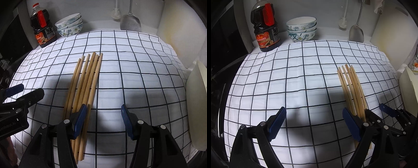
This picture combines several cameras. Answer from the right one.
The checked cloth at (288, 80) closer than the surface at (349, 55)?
Yep.

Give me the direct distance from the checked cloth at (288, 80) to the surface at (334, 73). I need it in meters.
0.122 m.

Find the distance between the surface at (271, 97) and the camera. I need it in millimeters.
163 mm.

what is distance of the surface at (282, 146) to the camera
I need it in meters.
0.109 m.

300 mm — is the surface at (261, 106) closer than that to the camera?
Yep.

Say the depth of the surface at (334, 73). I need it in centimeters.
20.6 cm.

